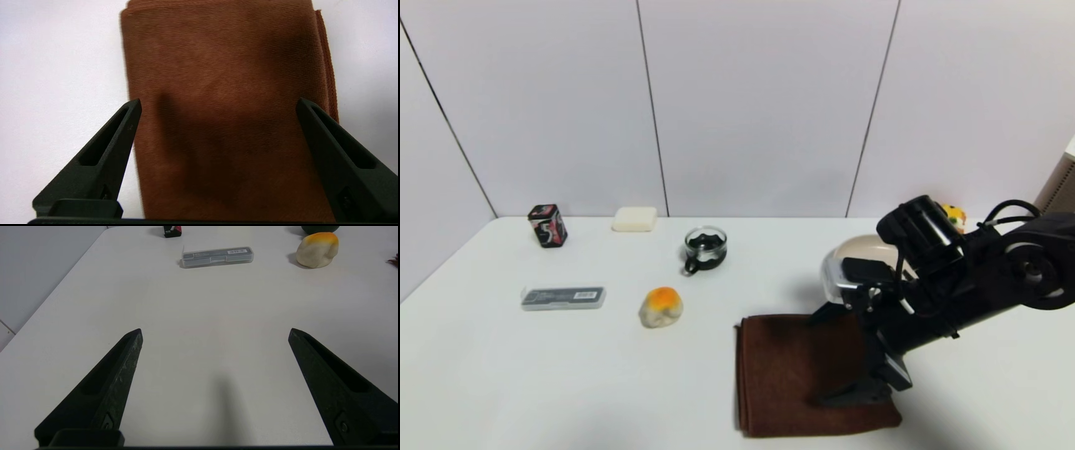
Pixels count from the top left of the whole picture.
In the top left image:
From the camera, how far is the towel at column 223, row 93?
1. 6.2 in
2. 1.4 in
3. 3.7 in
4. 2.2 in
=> 1
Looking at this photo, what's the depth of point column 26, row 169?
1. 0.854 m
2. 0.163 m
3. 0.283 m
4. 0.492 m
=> 2
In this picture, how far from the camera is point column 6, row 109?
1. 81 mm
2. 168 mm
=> 2
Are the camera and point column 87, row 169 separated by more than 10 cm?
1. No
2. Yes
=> 1
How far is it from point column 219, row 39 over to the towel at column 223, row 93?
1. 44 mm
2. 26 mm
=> 1
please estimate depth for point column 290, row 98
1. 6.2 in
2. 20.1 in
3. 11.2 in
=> 1
